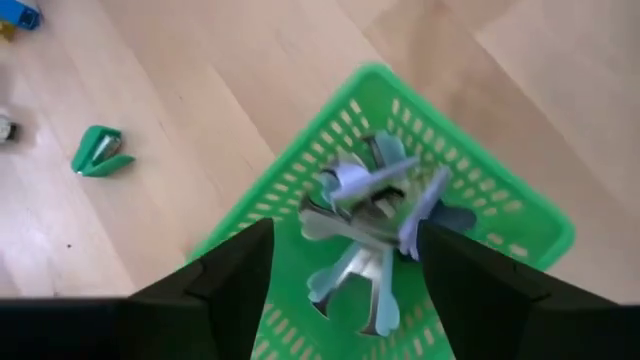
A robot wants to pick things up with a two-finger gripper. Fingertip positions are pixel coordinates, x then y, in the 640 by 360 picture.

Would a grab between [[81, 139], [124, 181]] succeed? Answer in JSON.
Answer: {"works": true}

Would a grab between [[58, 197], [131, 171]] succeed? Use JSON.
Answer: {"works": false, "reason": "slips"}

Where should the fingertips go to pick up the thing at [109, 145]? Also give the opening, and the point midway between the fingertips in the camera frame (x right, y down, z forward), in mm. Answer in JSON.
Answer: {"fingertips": [[95, 192], [111, 114]], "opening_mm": 59, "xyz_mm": [-160, -20, 239]}

